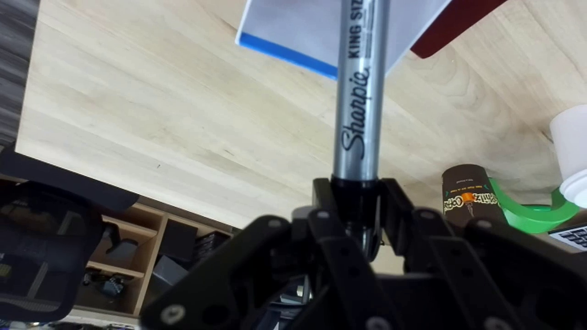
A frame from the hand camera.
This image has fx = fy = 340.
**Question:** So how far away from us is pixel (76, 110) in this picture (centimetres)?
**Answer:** 45 centimetres

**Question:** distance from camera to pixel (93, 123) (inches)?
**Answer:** 19 inches

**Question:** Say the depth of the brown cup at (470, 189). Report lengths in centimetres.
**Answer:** 46 centimetres

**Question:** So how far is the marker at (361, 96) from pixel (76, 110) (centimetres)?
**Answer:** 45 centimetres

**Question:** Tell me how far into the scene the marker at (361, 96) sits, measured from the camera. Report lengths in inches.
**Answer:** 6 inches

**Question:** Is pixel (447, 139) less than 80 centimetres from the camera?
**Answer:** yes

